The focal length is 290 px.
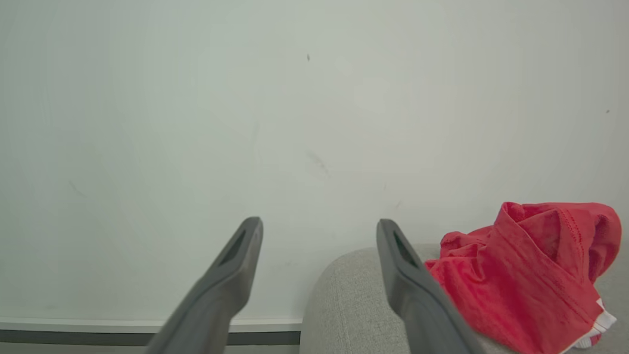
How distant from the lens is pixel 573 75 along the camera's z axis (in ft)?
1.684

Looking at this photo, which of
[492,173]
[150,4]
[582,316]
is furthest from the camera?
[492,173]

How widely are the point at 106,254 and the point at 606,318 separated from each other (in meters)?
0.710

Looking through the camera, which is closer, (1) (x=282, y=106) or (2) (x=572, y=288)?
(2) (x=572, y=288)

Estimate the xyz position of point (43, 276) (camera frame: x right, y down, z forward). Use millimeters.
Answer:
(-531, 194, 554)

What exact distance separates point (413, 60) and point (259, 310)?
0.561 metres

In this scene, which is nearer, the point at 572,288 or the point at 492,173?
the point at 572,288

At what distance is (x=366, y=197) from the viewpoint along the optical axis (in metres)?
0.551

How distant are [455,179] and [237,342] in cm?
57.5

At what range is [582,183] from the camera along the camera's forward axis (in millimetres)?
563

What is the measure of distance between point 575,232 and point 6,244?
84.0cm

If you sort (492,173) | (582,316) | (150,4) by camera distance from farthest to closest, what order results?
(492,173)
(150,4)
(582,316)

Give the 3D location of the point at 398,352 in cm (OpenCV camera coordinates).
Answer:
(7.4, 15.5, 24.3)

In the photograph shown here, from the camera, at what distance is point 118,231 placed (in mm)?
539

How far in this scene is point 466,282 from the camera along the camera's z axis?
0.875 feet

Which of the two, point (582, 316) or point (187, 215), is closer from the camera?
point (582, 316)

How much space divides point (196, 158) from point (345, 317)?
364 mm

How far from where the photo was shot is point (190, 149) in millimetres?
509

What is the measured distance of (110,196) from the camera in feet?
1.706

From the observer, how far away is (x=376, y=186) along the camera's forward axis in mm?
547

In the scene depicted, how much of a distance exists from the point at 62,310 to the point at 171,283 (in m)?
0.241

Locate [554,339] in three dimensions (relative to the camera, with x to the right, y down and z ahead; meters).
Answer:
(0.184, 0.124, 0.203)

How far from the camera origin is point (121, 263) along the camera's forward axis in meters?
0.556
